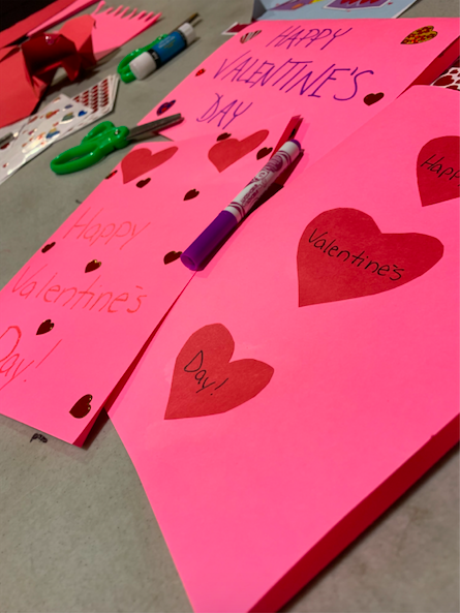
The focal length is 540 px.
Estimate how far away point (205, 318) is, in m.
0.30
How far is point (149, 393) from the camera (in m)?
0.29
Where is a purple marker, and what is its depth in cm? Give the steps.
Location: (239, 207)
Edges: (186, 266), (298, 142)
Span in the image = sqrt((298 - 186)**2 + (266 - 142)**2) = 167 px
Actual span ~ 10.2 cm
Depth = focal length * actual span / span in the image = 540 * 10.2 / 167 = 33.0 cm
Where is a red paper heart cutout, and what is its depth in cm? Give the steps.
Location: (358, 257)
Edges: (297, 262), (442, 251)
Span in the image = sqrt((442 - 297)**2 + (262 - 251)**2) = 145 px
Actual span ~ 7.6 cm
Depth = focal length * actual span / span in the image = 540 * 7.6 / 145 = 28.3 cm
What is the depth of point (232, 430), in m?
0.26
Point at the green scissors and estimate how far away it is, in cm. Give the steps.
Location: (106, 143)
Edges: (51, 166), (180, 114)
Span in the image = sqrt((180 - 51)**2 + (166 - 114)**2) = 139 px
Actual span ~ 11.6 cm
Depth = focal length * actual span / span in the image = 540 * 11.6 / 139 = 45.1 cm
